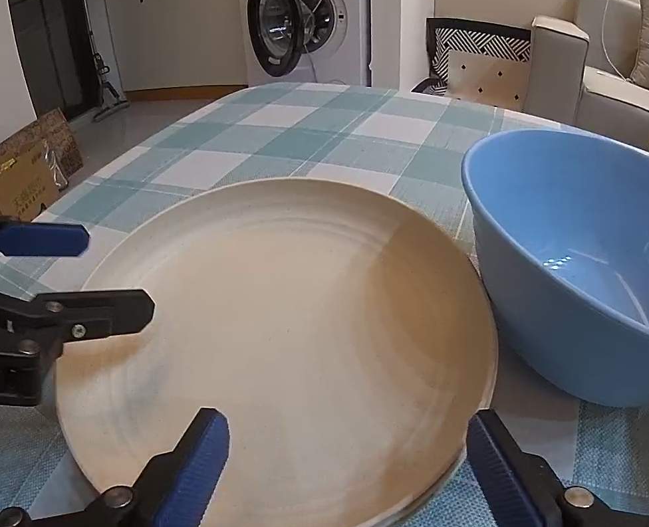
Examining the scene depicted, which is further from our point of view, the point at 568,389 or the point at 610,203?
the point at 610,203

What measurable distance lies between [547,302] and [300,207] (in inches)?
6.14

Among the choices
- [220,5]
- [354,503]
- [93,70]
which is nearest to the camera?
[354,503]

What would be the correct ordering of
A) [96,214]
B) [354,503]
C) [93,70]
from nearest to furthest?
[354,503] < [96,214] < [93,70]

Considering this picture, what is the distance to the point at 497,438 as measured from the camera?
0.285ft

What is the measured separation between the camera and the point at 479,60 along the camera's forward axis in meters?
1.774

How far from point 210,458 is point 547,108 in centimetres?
140.4

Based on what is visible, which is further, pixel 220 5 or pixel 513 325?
pixel 220 5

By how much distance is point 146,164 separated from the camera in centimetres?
40.5

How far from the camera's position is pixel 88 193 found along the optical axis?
14.68 inches

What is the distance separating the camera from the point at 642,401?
11.3 centimetres

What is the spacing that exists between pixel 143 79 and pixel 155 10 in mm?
505

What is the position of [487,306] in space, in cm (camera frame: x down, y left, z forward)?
(1.7, -6.7, 15.8)

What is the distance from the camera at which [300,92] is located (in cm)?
55.5

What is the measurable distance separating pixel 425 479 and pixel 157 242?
0.597 feet

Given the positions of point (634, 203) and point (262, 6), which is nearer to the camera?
point (634, 203)

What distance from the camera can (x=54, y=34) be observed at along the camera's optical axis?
1.804 meters

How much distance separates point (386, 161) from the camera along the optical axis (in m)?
0.356

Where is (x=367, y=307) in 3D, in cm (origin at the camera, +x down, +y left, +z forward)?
(2.1, -2.1, 19.4)

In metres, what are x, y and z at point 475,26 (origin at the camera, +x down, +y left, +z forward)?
(-1.189, -0.710, 1.663)

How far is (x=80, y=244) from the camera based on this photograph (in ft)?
0.668

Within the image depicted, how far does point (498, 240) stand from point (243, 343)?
0.391 ft

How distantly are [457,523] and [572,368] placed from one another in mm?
74
